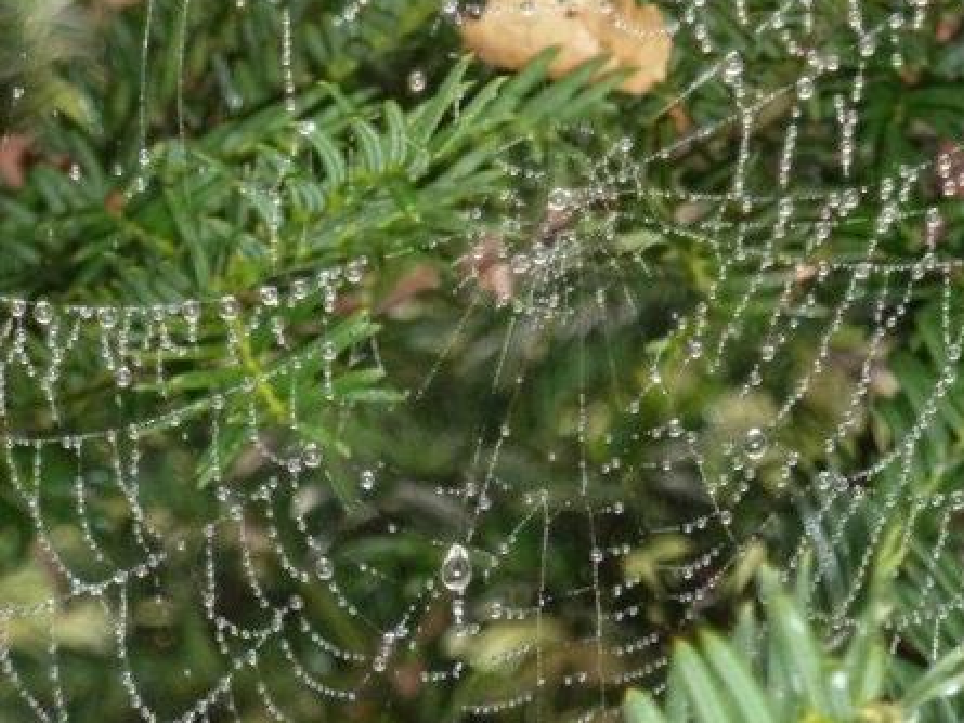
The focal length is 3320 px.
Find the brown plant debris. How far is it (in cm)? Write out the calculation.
Position in the image: (568, 29)
Edge pixels: (466, 18), (670, 46)
Span in the image = √((670 - 466)² + (46 - 18)²) = 206 px
Physical span ≈ 4.2 cm
Depth = focal length × physical span / span in the image = 3320 × 4.2 / 206 = 67.7 cm
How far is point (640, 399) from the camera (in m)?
0.665
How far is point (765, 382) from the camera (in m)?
0.688
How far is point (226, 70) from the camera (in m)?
0.672
